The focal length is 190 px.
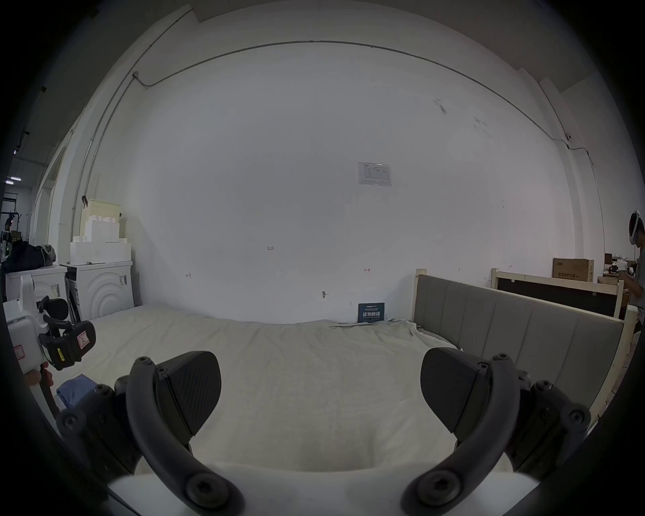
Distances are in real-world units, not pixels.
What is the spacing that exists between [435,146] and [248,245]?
1581 mm

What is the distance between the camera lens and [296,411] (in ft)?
1.341

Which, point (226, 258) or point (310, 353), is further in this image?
point (226, 258)

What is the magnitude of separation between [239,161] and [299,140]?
44.7cm

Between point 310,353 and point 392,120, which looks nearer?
point 310,353

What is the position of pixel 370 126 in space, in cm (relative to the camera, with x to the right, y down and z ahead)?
(34.8, -96.7, 116.1)

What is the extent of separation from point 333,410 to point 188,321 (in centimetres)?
100.9

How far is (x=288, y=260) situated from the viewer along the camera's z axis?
117.9 centimetres

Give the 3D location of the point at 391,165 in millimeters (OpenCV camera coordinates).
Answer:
(477, -650, 1174)

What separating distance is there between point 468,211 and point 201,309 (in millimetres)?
2152

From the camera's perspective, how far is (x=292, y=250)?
1178 millimetres

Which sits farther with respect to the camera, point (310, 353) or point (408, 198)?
point (408, 198)

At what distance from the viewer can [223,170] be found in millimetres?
1153

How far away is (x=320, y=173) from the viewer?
3.833 feet

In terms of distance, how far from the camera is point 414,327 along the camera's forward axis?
35.29 inches

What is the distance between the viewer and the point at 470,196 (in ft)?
3.890

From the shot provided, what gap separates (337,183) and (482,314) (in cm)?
106.6

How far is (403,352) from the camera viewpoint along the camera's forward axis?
70.0cm

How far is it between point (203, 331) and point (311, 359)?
61.9 cm

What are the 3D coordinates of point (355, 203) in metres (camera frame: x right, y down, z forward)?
(0.209, -0.353, 1.178)

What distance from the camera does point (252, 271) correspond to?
1.174 m
